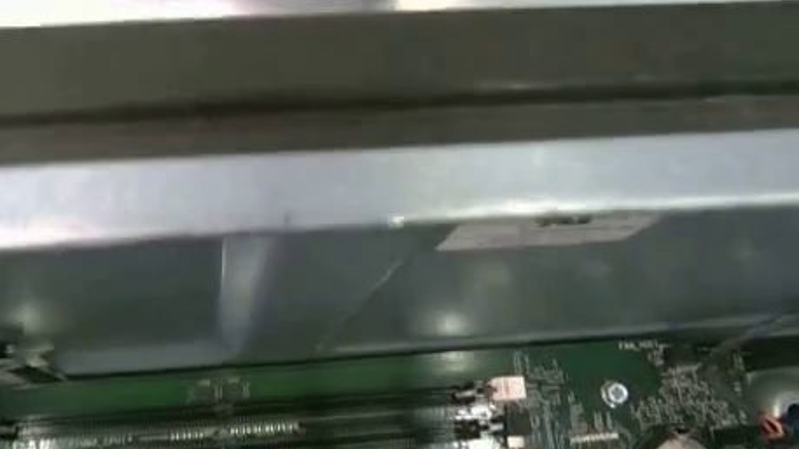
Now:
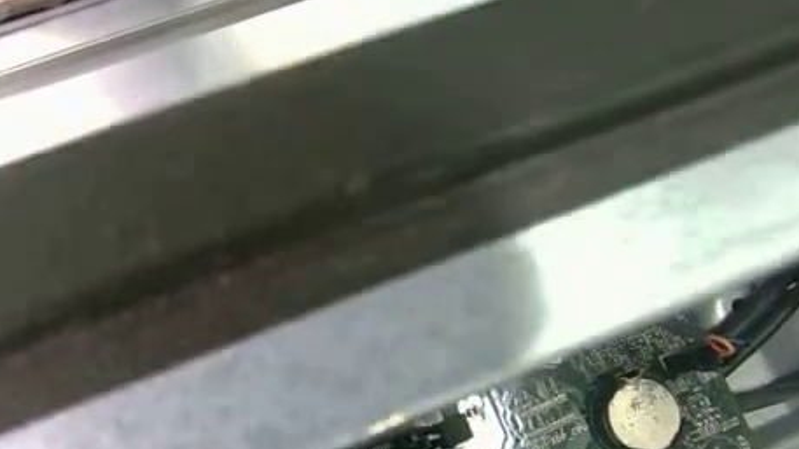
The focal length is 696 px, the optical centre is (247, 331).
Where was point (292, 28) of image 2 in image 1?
hidden
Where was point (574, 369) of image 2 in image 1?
[630, 414]
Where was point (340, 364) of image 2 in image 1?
[603, 170]
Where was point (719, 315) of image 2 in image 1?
[775, 411]
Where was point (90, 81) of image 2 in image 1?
hidden
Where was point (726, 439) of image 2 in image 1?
out of view
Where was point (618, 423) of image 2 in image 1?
out of view
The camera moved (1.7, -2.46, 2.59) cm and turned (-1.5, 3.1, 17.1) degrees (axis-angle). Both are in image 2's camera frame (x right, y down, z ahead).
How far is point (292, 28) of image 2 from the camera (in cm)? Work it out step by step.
Match in image 1: hidden, so can't triangulate
Depth ≈ 22.9 cm
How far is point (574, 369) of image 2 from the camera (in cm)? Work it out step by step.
Match in image 1: (630, 414)
Lens distortion: small
Without the rotation = (630, 414) rotated by (1.5, -3.1, -17.1) degrees = (587, 286)
Shift in y = 286 - 369 = -83 px
Pixels from centre = 286 - 331 = -45 px
Depth = (focal length · move down - pixels from centre · move ahead) / shift = (696 · (-2.46) - (-45) · 2.59) / (-83) = (-1712.16 - (-116.55)) / (-83) = -1595.61 / (-83) = 19.2 cm
